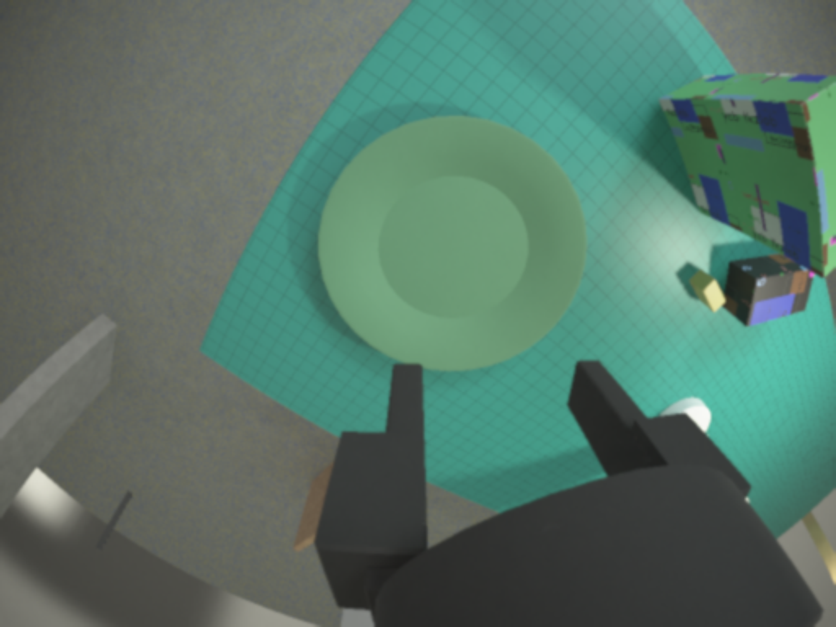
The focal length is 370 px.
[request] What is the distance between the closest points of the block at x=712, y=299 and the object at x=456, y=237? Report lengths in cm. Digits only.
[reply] 13.4
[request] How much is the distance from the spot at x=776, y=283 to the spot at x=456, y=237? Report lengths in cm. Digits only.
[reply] 33.2
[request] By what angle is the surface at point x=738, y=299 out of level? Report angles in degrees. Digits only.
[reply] 90
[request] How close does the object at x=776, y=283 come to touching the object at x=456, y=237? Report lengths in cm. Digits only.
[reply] 18.5
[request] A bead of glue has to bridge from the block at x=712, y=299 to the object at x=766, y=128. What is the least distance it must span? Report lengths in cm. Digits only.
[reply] 5.9
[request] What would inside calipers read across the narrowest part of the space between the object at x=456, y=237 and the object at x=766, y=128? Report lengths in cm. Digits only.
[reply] 11.6
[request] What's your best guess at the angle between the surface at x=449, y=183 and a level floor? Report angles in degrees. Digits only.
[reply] 1
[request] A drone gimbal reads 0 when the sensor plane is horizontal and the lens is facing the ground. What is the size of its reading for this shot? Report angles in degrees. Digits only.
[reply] 28
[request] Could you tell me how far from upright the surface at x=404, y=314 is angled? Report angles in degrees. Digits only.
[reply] 70
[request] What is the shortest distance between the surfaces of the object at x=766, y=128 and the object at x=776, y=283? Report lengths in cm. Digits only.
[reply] 6.9
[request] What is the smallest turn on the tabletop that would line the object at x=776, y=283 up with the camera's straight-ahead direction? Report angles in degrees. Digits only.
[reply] 75
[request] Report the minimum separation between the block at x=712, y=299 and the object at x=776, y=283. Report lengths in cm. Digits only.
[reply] 2.0
